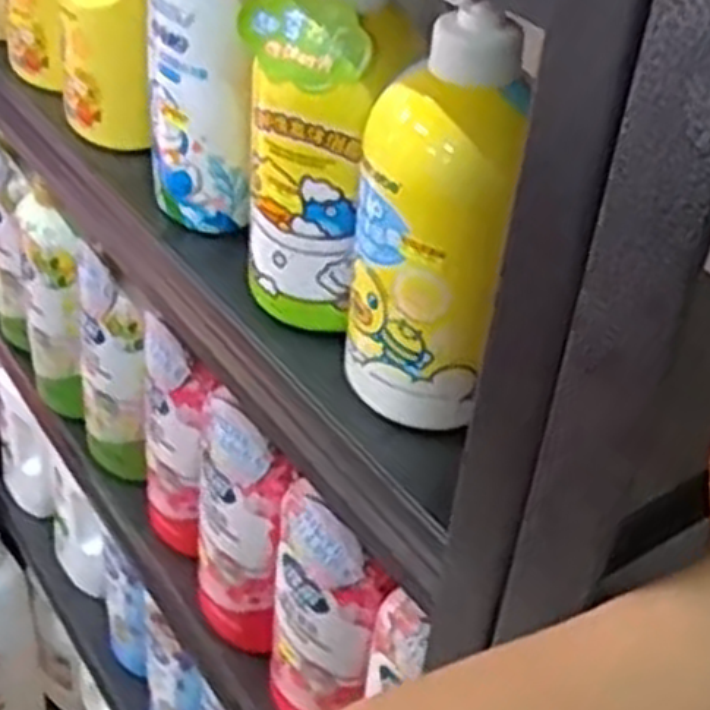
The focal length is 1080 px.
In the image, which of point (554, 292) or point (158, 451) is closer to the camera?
point (554, 292)

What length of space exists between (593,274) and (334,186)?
0.739 feet

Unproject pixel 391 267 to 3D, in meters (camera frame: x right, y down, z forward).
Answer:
(0.017, -0.041, 0.502)

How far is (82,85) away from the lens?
75.4 cm

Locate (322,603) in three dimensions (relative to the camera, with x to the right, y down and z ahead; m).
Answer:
(-0.021, 0.159, 0.701)

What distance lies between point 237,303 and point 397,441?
171 millimetres

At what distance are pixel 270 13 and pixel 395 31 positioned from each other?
66 mm

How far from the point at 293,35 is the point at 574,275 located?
22.9 cm

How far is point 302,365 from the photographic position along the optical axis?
61.1 cm

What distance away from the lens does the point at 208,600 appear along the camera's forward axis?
33.81 inches

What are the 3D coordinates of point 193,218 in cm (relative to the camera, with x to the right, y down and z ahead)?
(-10.3, -8.7, 68.2)

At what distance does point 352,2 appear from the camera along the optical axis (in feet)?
1.693

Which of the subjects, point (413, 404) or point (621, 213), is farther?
point (413, 404)

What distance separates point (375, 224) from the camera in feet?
1.645

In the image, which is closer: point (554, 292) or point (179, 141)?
point (554, 292)

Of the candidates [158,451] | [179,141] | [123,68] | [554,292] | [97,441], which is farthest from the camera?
[97,441]

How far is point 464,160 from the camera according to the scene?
48.2 centimetres

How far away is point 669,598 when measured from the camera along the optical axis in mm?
399

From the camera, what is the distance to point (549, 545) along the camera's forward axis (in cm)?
41.8

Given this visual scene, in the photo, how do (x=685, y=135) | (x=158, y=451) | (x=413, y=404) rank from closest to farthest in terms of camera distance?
(x=685, y=135) → (x=413, y=404) → (x=158, y=451)

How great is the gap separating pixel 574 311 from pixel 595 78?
0.081 metres

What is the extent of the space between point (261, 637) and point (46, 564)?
0.724 metres

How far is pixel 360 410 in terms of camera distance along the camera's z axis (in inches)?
22.39
